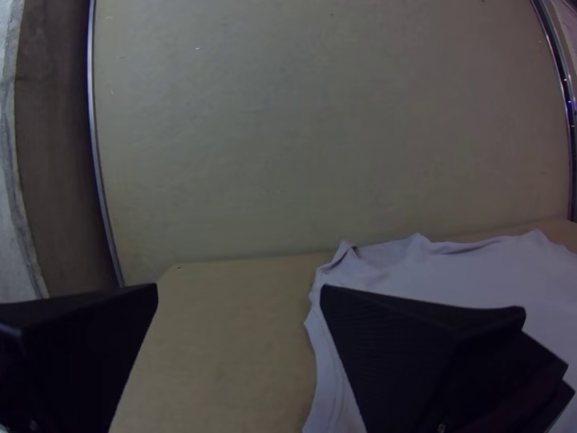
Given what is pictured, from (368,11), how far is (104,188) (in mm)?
739

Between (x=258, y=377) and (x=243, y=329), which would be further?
(x=243, y=329)

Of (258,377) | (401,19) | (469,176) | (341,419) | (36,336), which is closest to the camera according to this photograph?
(36,336)

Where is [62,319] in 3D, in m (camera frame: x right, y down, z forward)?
(-0.046, 0.022, 0.041)

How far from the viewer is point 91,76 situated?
0.459 m

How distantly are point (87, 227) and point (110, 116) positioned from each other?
0.266m

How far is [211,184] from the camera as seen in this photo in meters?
0.554

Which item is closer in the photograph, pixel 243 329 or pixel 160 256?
pixel 243 329

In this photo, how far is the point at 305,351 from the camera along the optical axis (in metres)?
0.287

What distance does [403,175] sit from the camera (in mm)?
570

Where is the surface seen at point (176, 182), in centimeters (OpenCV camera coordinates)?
(-23.2, -7.3, 54.6)

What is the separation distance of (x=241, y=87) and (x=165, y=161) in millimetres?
222

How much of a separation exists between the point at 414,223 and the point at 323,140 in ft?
0.913

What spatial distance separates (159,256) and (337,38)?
0.635m

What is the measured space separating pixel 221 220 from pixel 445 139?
1.787 feet

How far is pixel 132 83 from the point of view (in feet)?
1.584

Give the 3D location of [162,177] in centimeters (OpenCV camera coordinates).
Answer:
(-26.4, -8.4, 54.0)

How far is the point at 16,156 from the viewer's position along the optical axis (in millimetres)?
309

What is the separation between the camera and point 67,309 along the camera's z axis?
1.80 inches

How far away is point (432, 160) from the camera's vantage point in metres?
0.565

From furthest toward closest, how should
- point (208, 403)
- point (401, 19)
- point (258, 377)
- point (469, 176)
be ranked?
1. point (469, 176)
2. point (401, 19)
3. point (258, 377)
4. point (208, 403)

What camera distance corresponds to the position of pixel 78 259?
48.5cm

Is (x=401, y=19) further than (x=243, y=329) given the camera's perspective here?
Yes
